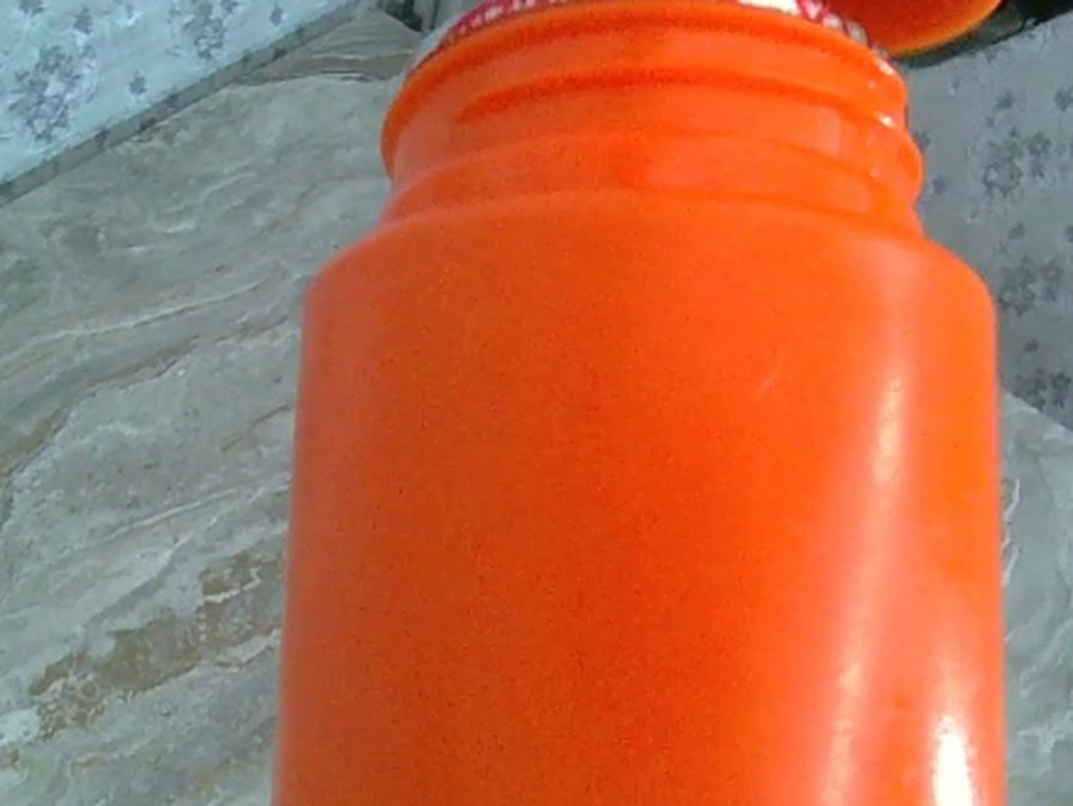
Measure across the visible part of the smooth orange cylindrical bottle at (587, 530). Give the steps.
Actual size ≈ 4.8 cm
Edge pixels: (292, 530), (998, 530)
Apparent size = 998 − 292 = 706 px
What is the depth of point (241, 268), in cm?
48.2
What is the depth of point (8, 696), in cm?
33.6
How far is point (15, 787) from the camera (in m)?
0.321
